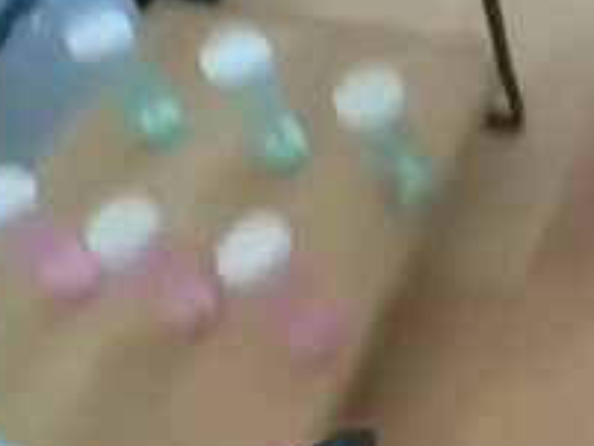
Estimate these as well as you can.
How far does the camera sit from the surface at (113, 355)?
16.0 inches
What's the distance between the surface at (31, 146) and the surface at (562, 101)?
61.5 inches
How far is the surface at (562, 101) from where the picture was taken?
18.6 inches
What's the 3D distance the surface at (202, 116) to the surface at (542, 178)?
6.4 inches
